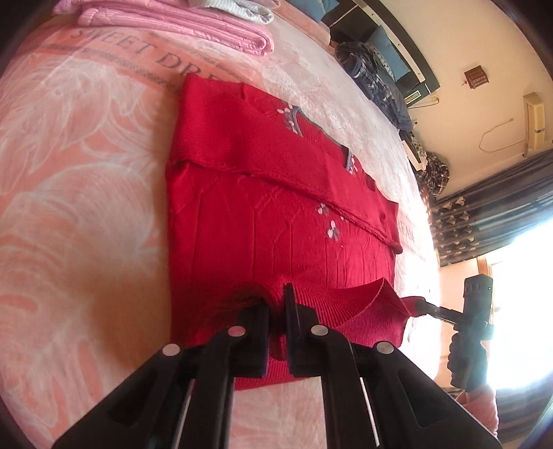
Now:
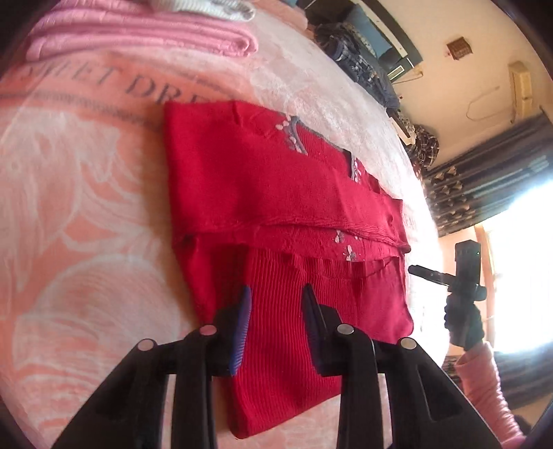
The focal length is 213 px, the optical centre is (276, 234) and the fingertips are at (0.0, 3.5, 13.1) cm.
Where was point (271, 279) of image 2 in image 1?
[247, 218]
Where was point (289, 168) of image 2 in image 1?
[281, 139]
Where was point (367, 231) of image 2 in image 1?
[354, 214]
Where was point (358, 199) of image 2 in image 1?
[348, 185]
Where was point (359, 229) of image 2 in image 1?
[345, 209]
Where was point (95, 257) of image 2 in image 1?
[102, 162]
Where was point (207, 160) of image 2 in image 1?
[211, 117]
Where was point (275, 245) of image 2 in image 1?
[256, 193]
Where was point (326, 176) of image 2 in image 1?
[317, 156]
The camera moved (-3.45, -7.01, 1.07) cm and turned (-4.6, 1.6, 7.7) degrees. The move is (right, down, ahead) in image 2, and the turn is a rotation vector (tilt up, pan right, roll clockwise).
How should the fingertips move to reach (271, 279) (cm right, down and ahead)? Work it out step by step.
In image 1: (247, 218)
Lens distortion: small
Without the rotation = (247, 218) rotated by (4.6, -1.6, -7.7) degrees = (238, 205)
Parallax in y = 205 − 279 = -74 px
Pixels from centre = 205 − 234 = -29 px
Depth = (focal length × move down − pixels from centre × move ahead) / parallax = (213 × (-7.01) − (-29) × 1.07) / (-74) = (-1493.13 − (-31.03)) / (-74) = -1462.1 / (-74) = 19.8 cm
Right of the camera = (x − centre x) × depth / focal length = (271 − 276) × 19.8 / 213 = -0.5 cm
Down from the camera = (y − centre y) × depth / focal length = (279 − 234) × 19.8 / 213 = 4.2 cm
Offset = (right, down, depth) − fingertips = (-0.5, 4.2, 19.8) − (0.0, 3.5, 13.1) = (-0.5, 0.7, 6.7) cm
Between the fingers? no
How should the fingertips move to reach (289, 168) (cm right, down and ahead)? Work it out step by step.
In image 1: (281, 139)
Lens distortion: too large to triangulate
Depth ≈ 25.1 cm
Right of the camera ≈ 1.6 cm
Down from the camera ≈ -8.2 cm
Offset = (right, down, depth) − fingertips = (1.6, -8.2, 25.1) − (0.0, 3.5, 13.1) = (1.6, -11.7, 12.0) cm
Between the fingers? no
